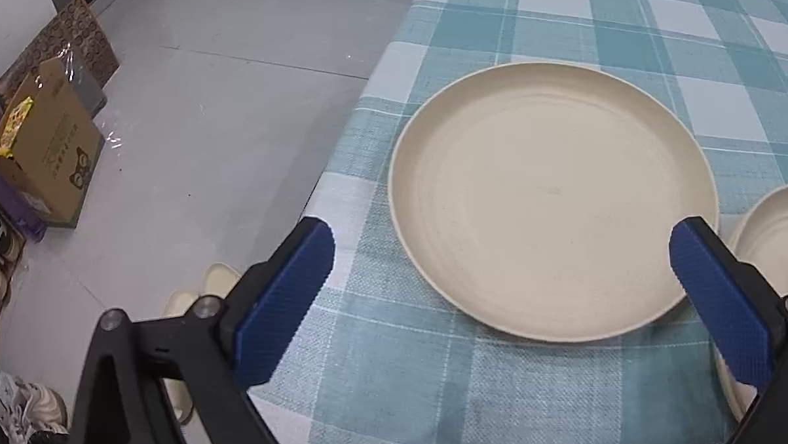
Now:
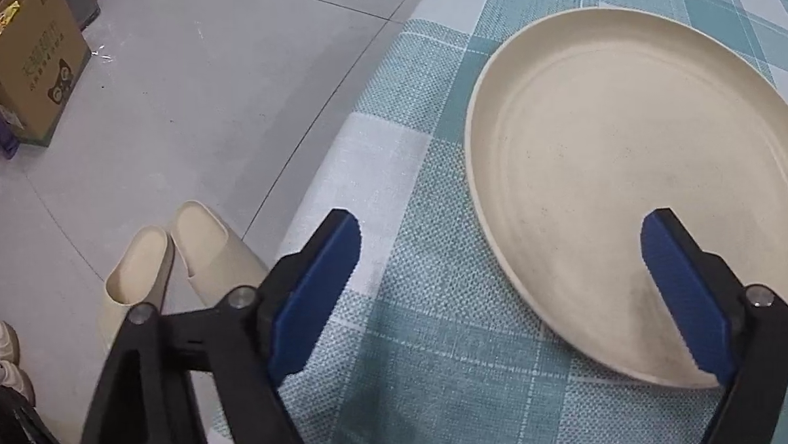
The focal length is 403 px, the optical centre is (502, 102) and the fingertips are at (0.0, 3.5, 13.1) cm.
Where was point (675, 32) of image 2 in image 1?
[569, 72]
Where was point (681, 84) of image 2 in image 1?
[575, 114]
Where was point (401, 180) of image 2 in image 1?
[357, 214]
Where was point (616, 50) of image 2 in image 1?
[516, 97]
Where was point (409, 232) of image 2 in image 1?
[364, 248]
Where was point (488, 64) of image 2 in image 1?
[404, 131]
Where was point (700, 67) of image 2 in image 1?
[593, 98]
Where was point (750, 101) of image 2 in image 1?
[642, 120]
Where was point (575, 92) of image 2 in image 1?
[480, 136]
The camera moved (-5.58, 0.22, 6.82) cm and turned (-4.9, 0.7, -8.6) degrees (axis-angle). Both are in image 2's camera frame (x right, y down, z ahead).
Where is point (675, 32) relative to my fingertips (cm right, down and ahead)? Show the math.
In image 1: (569, 72)
Lens distortion: too large to triangulate
Estimated depth ~ 22.4 cm
Right of the camera ~ 10.4 cm
Down from the camera ~ -4.2 cm
From the fingertips = (right, down, depth) - fingertips = (10.4, -4.2, 22.4) - (0.0, 3.5, 13.1) = (10.4, -7.7, 9.3) cm
Between the fingers? no
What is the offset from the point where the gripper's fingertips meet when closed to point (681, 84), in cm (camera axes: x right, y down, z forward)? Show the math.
In image 1: (575, 114)
Lens distortion: too large to triangulate
Estimated depth ~ 21.9 cm
Right of the camera ~ 10.5 cm
Down from the camera ~ -1.1 cm
From the fingertips = (right, down, depth) - fingertips = (10.5, -1.1, 21.9) - (0.0, 3.5, 13.1) = (10.5, -4.6, 8.8) cm
Between the fingers? no
